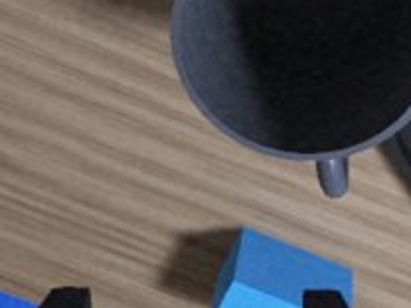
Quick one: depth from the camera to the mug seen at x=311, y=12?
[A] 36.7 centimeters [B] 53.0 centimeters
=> [A]
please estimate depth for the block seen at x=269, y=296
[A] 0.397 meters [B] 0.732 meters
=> [A]
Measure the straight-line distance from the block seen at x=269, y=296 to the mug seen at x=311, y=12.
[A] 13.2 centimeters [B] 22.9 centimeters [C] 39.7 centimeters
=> [A]
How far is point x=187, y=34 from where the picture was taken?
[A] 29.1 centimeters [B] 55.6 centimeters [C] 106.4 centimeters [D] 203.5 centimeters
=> [A]
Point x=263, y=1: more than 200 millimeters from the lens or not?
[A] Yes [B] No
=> [A]
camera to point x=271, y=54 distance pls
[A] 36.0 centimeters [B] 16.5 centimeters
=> [A]
